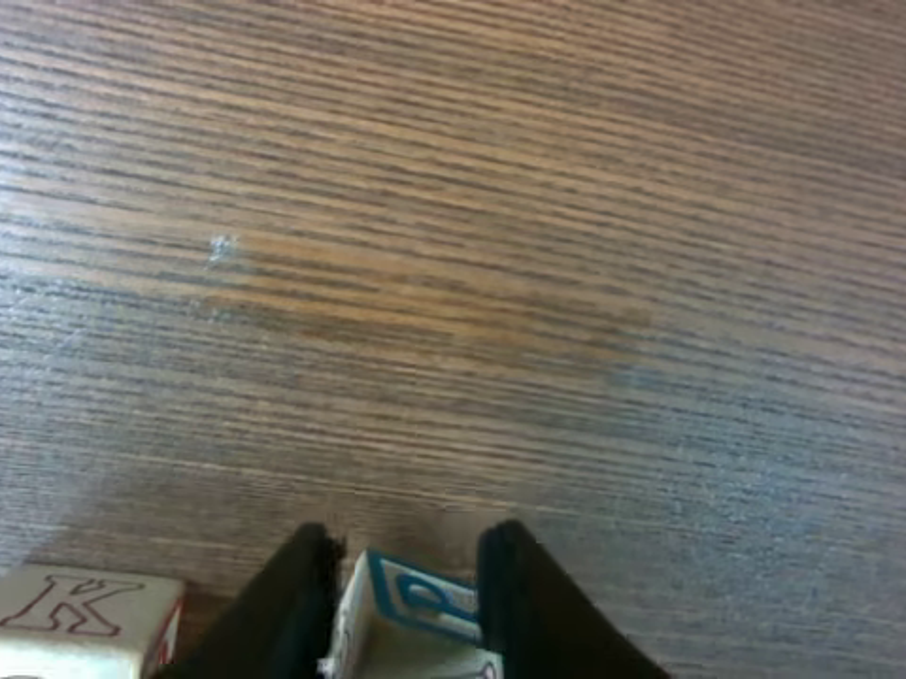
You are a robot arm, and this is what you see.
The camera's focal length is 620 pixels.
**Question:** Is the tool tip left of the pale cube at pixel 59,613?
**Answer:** No.

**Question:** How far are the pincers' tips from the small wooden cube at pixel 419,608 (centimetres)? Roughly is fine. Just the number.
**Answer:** 1

